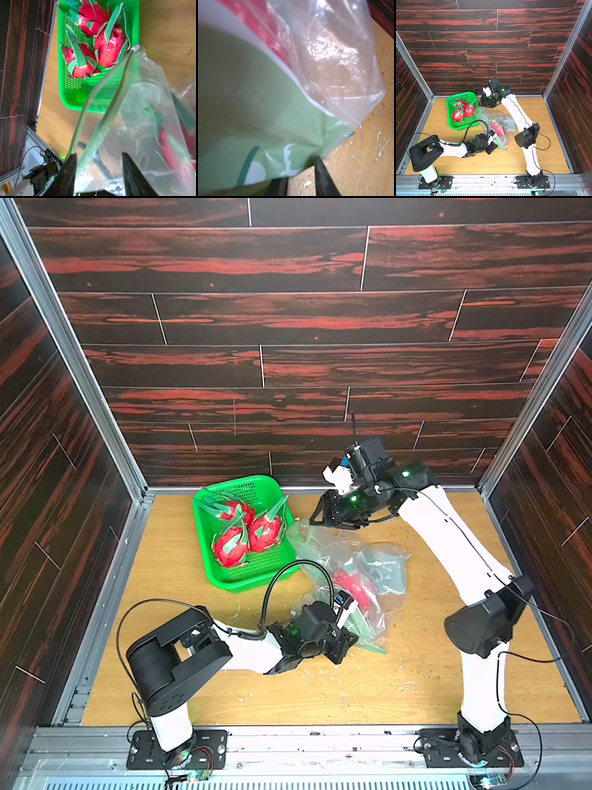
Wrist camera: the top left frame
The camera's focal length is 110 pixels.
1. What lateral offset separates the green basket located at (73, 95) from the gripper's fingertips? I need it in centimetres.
My estimate is 8.5 centimetres to the left.
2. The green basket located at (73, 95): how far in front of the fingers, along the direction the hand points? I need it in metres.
About 0.296 metres, forward only.
